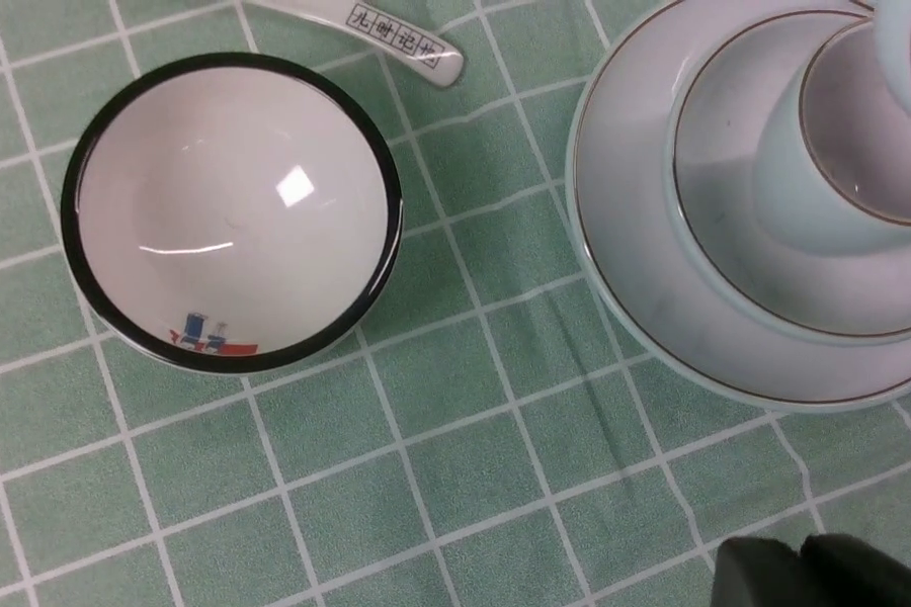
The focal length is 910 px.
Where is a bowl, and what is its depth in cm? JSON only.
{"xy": [235, 205], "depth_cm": 34.0}
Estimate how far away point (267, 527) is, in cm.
34.4
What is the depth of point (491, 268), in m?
0.37
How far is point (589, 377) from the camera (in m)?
0.36
